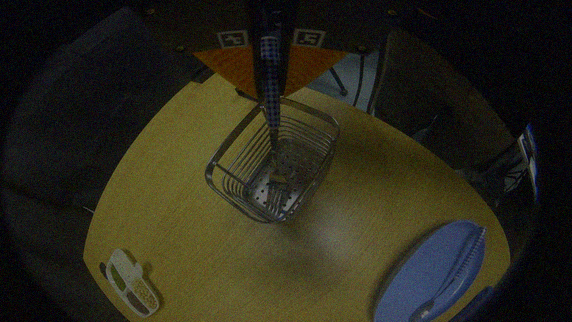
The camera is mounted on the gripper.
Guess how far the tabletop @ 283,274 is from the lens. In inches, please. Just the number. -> 7.0
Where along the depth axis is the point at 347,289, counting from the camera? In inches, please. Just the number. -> 6.2
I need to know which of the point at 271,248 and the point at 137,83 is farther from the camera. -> point at 137,83
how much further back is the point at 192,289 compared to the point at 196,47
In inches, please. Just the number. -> 4.3
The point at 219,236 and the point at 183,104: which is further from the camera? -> point at 183,104
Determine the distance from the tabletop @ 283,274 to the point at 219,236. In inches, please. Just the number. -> 3.8
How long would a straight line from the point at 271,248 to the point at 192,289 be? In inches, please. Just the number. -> 5.7
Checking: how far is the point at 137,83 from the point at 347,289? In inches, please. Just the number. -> 30.7
